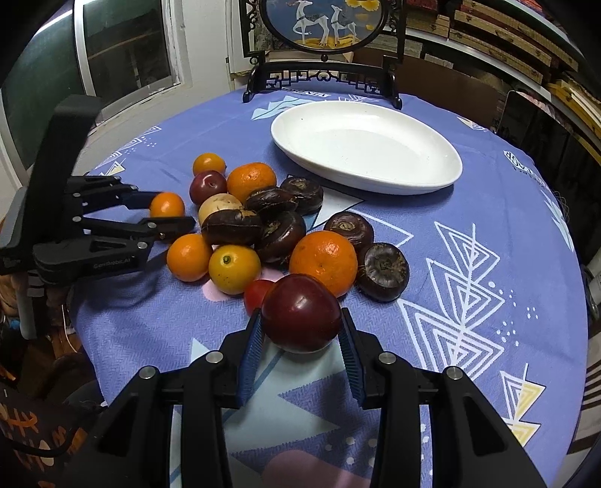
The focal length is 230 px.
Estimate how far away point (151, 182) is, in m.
0.254
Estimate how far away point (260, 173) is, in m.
0.192
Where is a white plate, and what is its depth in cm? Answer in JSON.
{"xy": [364, 146], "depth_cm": 28.4}
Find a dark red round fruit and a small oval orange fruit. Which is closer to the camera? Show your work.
Dark red round fruit: pixel (299, 311), depth ≈ 9.6 cm
Small oval orange fruit: pixel (324, 256), depth ≈ 13.6 cm
Compare the depths: 9.6 < 13.6
Closer: dark red round fruit
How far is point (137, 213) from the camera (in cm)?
21.6
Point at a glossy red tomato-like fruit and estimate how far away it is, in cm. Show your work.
Location: (255, 292)
Endpoints: (246, 309), (264, 279)
Span in pixels = sqrt((264 - 246)^2 + (309 - 279)^2) = 35 px
True span ≈ 2.2 cm
Distance = focal length * true span / span in pixels = 230 * 2.2 / 35 = 14.5 cm
